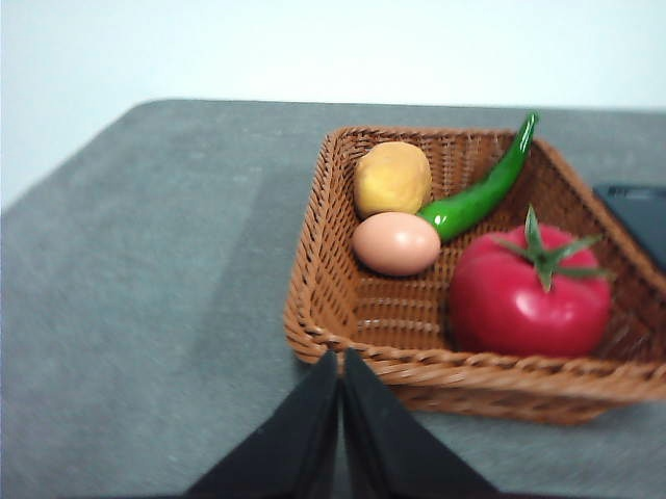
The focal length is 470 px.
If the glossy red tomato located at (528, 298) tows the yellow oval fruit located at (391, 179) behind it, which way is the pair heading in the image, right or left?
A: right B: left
A: right
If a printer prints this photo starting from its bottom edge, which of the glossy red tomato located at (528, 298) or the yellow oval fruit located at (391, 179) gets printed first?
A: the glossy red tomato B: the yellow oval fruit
A: the glossy red tomato
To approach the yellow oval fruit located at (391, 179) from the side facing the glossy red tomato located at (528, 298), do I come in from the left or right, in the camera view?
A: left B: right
B: right
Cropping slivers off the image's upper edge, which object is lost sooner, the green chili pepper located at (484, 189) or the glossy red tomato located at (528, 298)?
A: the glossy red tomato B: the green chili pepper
B: the green chili pepper
